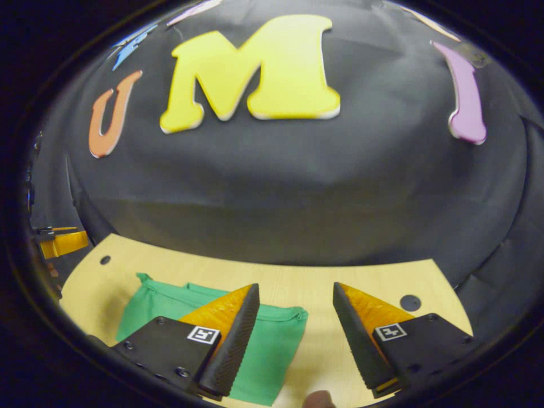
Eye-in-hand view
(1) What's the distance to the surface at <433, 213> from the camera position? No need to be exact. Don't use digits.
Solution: Twenty-eight centimetres.
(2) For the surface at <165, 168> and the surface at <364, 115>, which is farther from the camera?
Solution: The surface at <165, 168>.
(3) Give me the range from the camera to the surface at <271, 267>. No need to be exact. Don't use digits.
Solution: Forty centimetres.
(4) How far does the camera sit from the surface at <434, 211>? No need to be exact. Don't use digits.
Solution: Twenty-eight centimetres.
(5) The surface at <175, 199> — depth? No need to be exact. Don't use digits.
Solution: Thirty-six centimetres.
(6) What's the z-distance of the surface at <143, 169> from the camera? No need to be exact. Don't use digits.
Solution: Thirty-four centimetres.
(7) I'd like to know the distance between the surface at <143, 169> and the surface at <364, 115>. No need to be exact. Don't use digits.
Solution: Forty-seven centimetres.
